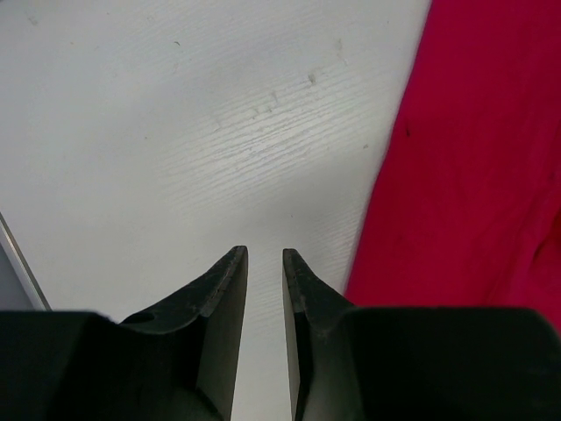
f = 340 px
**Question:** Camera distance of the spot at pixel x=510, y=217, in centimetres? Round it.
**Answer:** Around 25 cm

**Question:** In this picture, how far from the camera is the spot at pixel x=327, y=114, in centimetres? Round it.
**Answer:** Around 25 cm

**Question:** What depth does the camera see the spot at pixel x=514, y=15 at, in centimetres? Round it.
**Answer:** Around 23 cm

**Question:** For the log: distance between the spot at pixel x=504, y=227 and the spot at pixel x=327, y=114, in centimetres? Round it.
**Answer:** Around 15 cm

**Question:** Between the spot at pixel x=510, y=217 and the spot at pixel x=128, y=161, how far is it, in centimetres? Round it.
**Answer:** Around 29 cm

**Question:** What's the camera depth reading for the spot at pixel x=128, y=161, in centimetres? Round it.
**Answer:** Around 27 cm

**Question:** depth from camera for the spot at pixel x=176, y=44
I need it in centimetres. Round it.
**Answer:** Around 25 cm

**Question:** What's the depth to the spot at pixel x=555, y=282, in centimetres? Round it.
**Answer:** Around 25 cm

